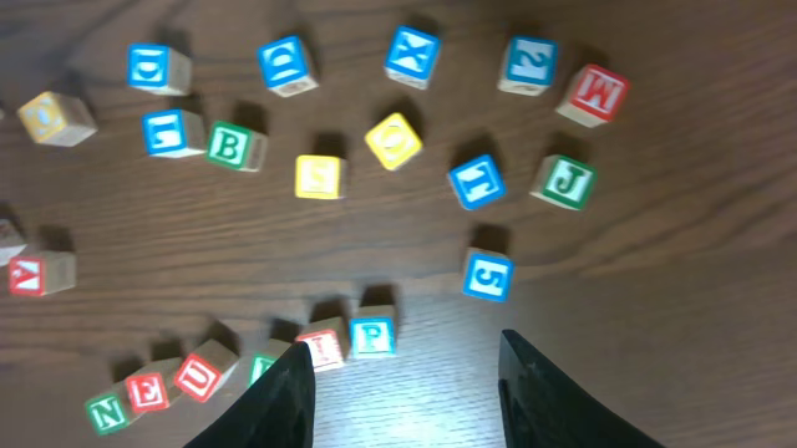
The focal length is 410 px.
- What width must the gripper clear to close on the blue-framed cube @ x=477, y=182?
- roughly 32 mm
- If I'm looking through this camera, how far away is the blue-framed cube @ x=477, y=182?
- roughly 279 mm
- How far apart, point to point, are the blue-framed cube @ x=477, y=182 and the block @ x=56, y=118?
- roughly 318 mm
